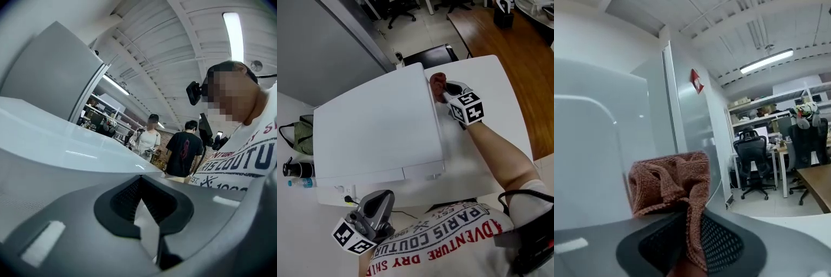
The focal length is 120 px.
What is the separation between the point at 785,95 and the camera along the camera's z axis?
7.160 feet

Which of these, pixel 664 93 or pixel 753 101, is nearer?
pixel 664 93

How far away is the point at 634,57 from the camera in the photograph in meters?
1.129

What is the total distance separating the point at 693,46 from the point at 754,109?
2384mm

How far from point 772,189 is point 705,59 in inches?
118.51

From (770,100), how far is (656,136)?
290.2 centimetres

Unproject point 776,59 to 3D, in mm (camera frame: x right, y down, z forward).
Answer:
(1674, -1652, 1815)

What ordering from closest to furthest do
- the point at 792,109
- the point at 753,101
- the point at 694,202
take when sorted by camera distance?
the point at 694,202, the point at 792,109, the point at 753,101

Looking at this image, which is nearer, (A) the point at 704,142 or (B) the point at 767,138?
(A) the point at 704,142

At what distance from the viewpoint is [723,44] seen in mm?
1988

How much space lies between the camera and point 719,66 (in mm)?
2676

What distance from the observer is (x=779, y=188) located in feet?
5.421

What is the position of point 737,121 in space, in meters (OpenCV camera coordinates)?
(1.162, -0.450, 2.875)

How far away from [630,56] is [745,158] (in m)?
2.081

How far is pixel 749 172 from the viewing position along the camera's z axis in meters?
1.676

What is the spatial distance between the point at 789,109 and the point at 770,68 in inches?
82.92

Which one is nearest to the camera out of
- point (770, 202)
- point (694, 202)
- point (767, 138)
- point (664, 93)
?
point (694, 202)

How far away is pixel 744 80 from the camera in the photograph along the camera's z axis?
3073mm

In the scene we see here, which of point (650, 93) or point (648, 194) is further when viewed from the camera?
point (650, 93)

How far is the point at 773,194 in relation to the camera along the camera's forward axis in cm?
153.4

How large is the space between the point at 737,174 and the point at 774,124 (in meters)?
1.404

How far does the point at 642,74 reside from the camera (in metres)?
0.607

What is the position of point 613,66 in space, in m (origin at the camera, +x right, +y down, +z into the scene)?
(-0.755, -0.707, 0.917)
